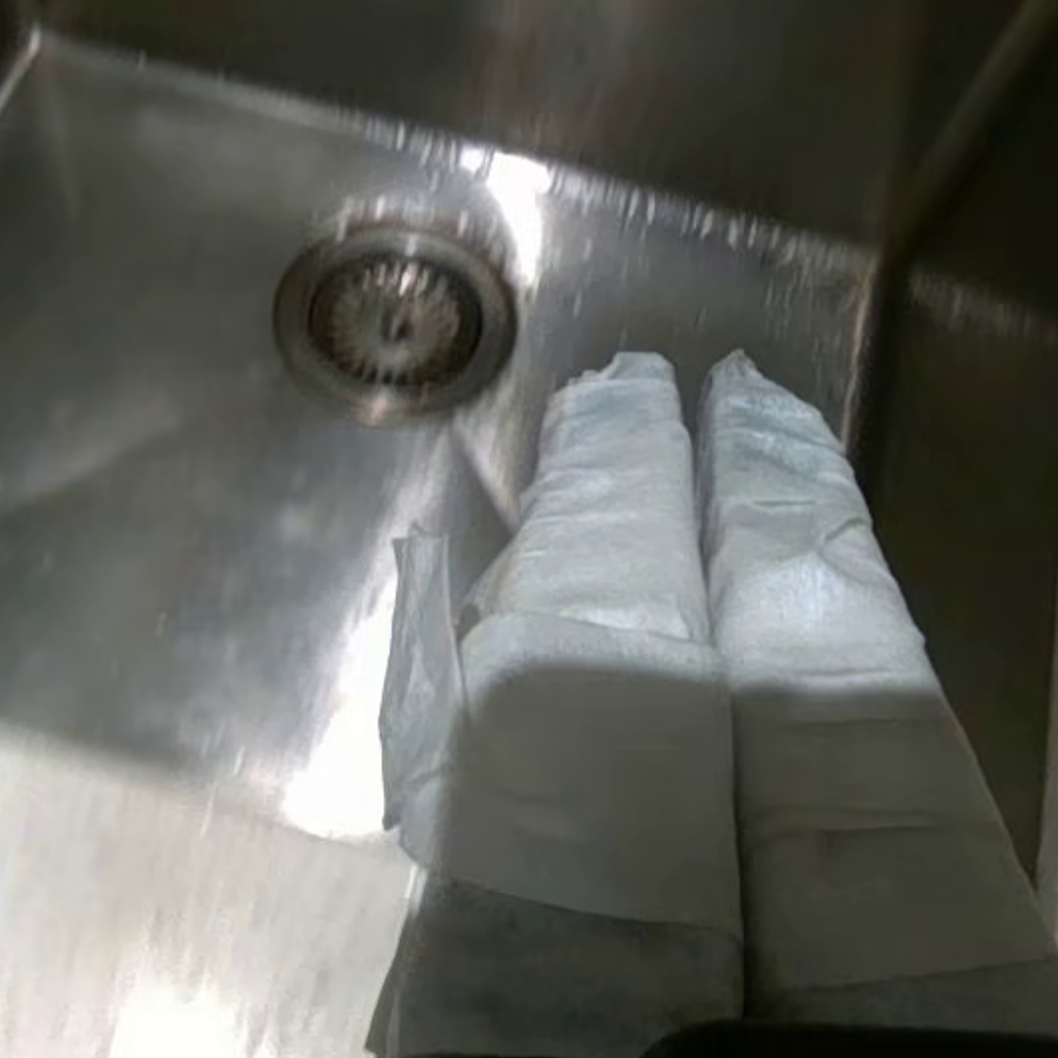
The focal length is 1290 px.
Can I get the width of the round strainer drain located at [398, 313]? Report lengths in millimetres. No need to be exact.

Around 113mm

